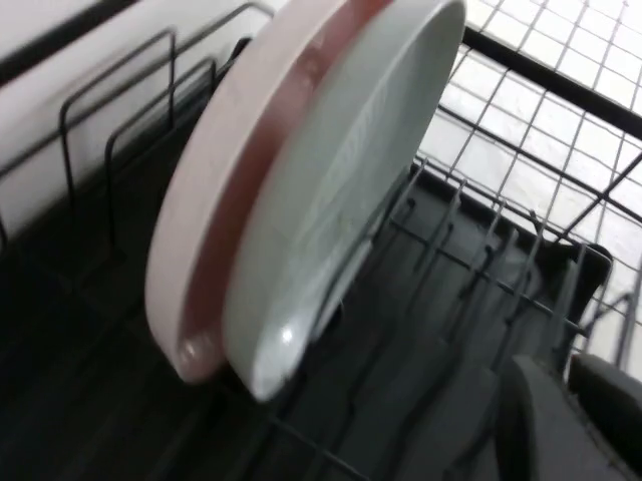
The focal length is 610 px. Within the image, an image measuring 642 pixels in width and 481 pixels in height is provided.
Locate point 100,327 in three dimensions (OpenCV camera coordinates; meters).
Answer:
(-0.121, 0.044, 0.334)

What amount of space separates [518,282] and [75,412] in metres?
0.287

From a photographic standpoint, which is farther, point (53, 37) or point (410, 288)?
point (410, 288)

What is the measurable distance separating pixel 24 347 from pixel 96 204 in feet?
0.333

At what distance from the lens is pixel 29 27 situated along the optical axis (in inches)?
10.73

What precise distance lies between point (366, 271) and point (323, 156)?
21.2cm

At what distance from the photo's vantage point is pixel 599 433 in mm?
95

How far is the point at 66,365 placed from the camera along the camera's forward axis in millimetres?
317

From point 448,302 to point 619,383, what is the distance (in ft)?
1.003

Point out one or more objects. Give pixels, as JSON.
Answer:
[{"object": "pink plate", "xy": [232, 170]}, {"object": "grey plate", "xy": [331, 200]}]

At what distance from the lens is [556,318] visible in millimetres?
404

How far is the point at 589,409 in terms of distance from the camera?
103 mm

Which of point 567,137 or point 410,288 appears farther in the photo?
point 567,137

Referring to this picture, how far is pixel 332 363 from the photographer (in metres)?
0.355

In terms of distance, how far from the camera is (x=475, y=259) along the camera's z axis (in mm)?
426

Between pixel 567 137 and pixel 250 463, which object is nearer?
pixel 250 463

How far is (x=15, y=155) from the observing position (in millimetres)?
312

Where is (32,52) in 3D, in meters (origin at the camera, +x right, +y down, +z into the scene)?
(-0.134, -0.089, 0.283)
